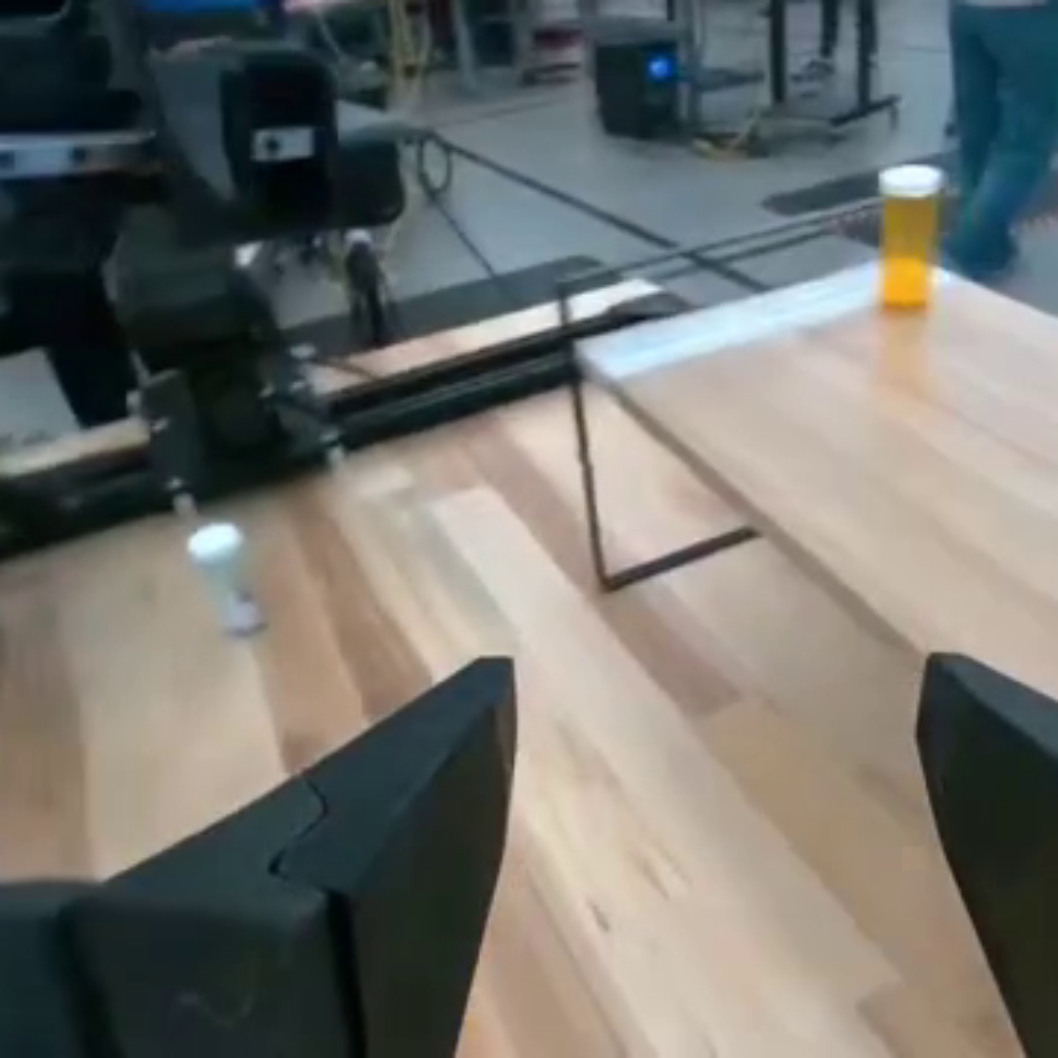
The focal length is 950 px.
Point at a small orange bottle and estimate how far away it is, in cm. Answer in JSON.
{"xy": [909, 180], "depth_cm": 42.7}
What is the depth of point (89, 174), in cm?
29.2
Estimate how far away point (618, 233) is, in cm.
363.2
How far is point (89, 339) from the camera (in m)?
0.956
